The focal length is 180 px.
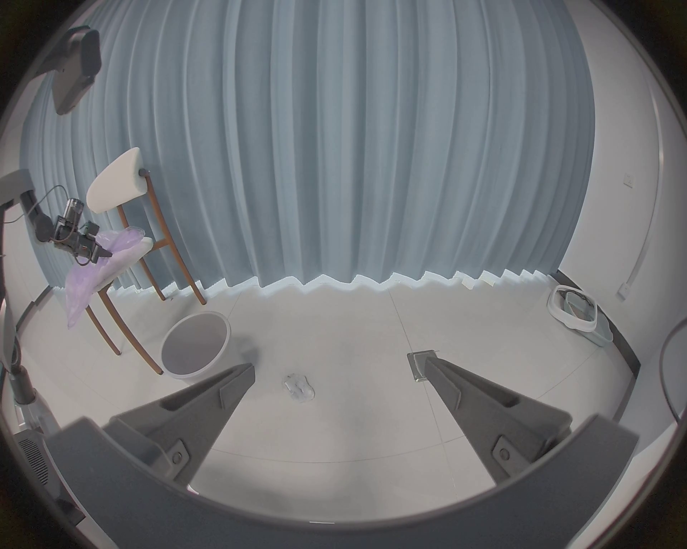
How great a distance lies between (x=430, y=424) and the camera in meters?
0.418

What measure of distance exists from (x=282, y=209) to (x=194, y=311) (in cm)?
69.7

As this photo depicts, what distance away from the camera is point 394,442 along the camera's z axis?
390 mm

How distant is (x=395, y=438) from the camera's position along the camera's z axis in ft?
1.310

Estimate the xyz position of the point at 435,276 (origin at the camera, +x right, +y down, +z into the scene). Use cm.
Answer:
(55.1, 0.5, 102.7)

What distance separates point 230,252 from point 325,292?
52.2 centimetres

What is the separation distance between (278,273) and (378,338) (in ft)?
1.975

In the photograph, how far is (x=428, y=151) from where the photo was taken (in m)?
0.613

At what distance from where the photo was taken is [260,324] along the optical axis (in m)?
0.758

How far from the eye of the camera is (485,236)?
807 millimetres

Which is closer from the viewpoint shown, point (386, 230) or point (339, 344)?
point (339, 344)

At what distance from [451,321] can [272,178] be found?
1.007 metres

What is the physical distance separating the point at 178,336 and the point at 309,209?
68.0cm

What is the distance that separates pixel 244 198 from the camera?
0.655 m

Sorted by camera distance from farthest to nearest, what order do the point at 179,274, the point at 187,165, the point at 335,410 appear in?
the point at 179,274
the point at 187,165
the point at 335,410

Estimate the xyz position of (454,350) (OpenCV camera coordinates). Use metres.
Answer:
(0.437, 0.294, 0.626)

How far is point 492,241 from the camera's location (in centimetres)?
80.3

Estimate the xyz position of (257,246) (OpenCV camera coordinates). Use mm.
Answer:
(-393, -134, 796)

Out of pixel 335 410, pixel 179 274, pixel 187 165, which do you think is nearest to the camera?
pixel 335 410

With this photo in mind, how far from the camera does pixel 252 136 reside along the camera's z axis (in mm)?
563

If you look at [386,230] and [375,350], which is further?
[386,230]

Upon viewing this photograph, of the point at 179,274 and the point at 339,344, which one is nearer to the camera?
the point at 339,344

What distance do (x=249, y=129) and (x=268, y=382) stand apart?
92.0 cm
